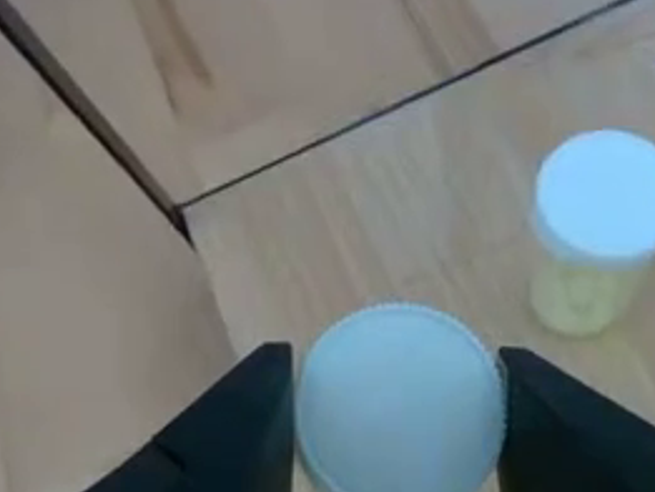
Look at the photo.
[request] In three-dimensional space, how far apart are the white-capped bottle seen at (x=397, y=407) and the point at (x=490, y=86) (cm)? No need to be exact. Digits only.
[reply] 16
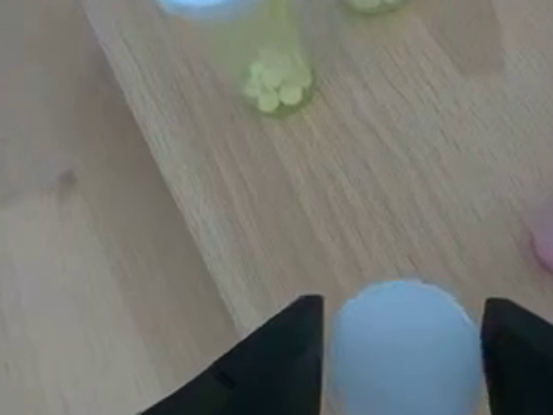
[request] In three-dimensional space, how far apart are the point at (x=135, y=300) and the shelf seen at (x=458, y=147) (cm)? No need to be exact. Digits only.
[reply] 13
